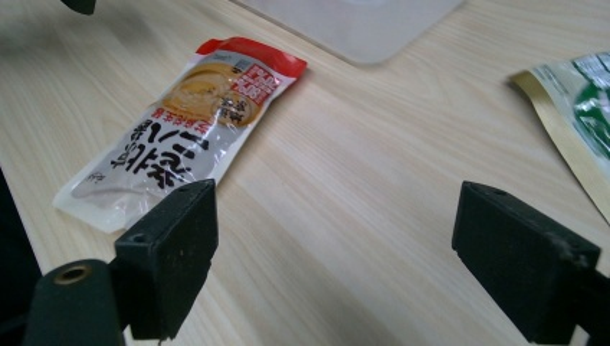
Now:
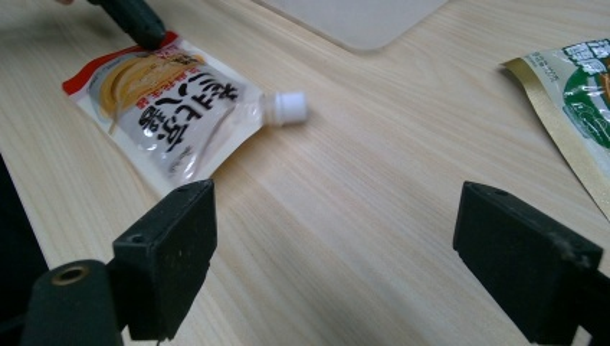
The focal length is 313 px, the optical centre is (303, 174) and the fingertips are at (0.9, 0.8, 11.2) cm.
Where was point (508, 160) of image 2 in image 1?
[516, 179]
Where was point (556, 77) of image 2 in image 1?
[565, 91]
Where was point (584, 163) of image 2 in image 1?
[597, 182]
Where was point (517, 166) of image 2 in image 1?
[525, 185]
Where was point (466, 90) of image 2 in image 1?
[472, 104]
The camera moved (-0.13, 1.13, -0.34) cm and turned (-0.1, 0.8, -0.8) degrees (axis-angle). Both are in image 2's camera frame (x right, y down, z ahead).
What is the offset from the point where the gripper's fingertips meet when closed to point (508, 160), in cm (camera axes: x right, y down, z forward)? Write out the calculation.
Match in image 1: (516, 179)
Lens distortion: small
Without the rotation = (516, 179) rotated by (0.1, -0.8, 0.8) degrees = (510, 181)
Disparity in y = 181 - 160 = 21 px
Pixels from centre = 181 - 174 = 7 px
Depth = (focal length * move down - pixels from centre * move ahead) / disparity = (313 * 1.13 - 7 * (-0.34)) / 21 = (353.69 - (-2.38)) / 21 = 356.07 / 21 = 17.0 cm
Right of the camera = (x - centre x) * depth / focal length = (508 - 303) * 17.0 / 313 = 11.1 cm
Down from the camera = (y - centre y) * depth / focal length = (160 - 174) * 17.0 / 313 = -0.8 cm
From the fingertips = (right, down, depth) - fingertips = (11.1, -0.8, 17.0) - (0.9, 0.8, 11.2) = (10.2, -1.6, 5.8) cm
Between the fingers? no
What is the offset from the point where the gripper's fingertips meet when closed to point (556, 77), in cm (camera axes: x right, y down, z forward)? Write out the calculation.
Match in image 1: (565, 91)
Lens distortion: small
Without the rotation = (565, 91) rotated by (0.1, -0.8, 0.8) degrees = (559, 95)
Disparity in y = 95 - 77 = 18 px
Pixels from centre = 95 - 174 = -79 px
Depth = (focal length * move down - pixels from centre * move ahead) / disparity = (313 * 1.13 - (-79) * (-0.34)) / 18 = (353.69 - 26.86) / 18 = 326.83 / 18 = 18.2 cm
Right of the camera = (x - centre x) * depth / focal length = (556 - 303) * 18.2 / 313 = 14.7 cm
Down from the camera = (y - centre y) * depth / focal length = (77 - 174) * 18.2 / 313 = -5.6 cm
From the fingertips = (right, down, depth) - fingertips = (14.7, -5.6, 18.2) - (0.9, 0.8, 11.2) = (13.8, -6.4, 7.0) cm
Between the fingers? no
